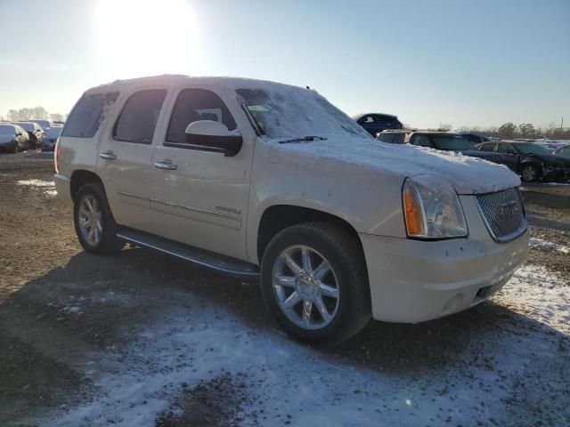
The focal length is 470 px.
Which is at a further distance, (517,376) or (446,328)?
(446,328)

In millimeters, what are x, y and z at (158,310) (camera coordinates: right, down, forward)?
(-1045, 803, 3852)

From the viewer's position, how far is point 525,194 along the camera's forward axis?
1259 centimetres

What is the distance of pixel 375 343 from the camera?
3369 mm

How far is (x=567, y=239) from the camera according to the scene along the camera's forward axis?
6648mm

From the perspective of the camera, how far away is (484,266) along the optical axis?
291 cm

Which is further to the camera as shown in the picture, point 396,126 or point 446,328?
point 396,126

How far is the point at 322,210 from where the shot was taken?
3047 millimetres

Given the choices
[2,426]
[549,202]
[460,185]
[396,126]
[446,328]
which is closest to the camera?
[2,426]

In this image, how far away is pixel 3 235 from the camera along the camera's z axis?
6.24 meters

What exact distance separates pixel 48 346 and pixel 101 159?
7.47 feet

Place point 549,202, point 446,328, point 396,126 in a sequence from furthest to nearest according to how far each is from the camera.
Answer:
point 396,126 > point 549,202 > point 446,328

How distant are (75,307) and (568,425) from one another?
3.56 meters

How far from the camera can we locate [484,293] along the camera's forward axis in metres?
3.04

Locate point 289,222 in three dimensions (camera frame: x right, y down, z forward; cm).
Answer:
(4, 7, 356)

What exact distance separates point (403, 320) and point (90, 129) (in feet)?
13.3

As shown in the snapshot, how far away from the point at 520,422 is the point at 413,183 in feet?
4.65

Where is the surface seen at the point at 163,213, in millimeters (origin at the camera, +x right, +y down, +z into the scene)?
(-1111, 4, 4273)

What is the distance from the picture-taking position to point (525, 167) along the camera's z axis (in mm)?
16016

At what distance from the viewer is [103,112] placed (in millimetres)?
5102

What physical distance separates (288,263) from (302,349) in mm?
599

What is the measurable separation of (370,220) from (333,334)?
2.68ft

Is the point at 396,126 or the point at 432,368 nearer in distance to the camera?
the point at 432,368
